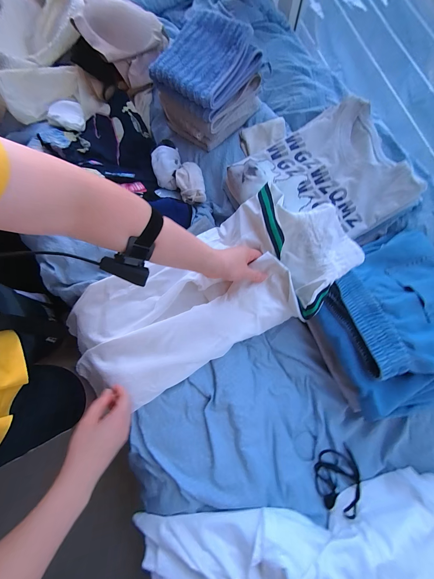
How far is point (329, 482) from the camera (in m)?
0.41
